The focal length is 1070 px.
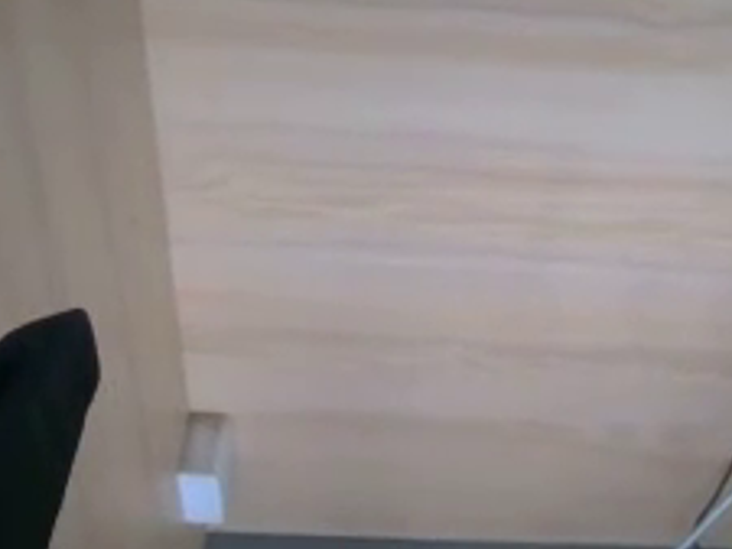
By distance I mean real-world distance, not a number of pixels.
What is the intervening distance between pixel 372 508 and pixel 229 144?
0.494m

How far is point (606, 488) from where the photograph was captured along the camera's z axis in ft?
3.945

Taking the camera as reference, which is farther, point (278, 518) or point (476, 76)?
point (278, 518)

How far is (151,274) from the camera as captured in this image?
0.913 m

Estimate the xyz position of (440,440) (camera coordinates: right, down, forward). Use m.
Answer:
(0.080, 0.181, 1.152)

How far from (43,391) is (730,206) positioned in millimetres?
908

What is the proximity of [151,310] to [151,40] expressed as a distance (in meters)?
0.212

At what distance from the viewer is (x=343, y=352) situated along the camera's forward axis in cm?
106.7

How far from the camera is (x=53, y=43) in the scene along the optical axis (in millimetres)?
645

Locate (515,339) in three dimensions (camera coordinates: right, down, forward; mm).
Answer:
(145, 69, 1057)

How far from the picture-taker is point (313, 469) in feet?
3.873

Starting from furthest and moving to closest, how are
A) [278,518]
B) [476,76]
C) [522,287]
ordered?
[278,518]
[522,287]
[476,76]

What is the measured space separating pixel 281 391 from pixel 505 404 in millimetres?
227

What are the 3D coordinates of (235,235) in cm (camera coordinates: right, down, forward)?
(-11.1, -2.7, 97.7)

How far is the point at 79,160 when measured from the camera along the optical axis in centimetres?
70.4

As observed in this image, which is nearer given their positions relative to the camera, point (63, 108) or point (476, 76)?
point (63, 108)

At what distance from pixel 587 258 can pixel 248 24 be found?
36.0cm

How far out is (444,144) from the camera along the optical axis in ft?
3.003

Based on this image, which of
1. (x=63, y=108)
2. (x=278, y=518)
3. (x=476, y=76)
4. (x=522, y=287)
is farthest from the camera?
(x=278, y=518)

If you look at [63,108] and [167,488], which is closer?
[63,108]

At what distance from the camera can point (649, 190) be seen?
3.095ft

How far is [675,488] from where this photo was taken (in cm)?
120.2

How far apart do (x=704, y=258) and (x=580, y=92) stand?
0.215m
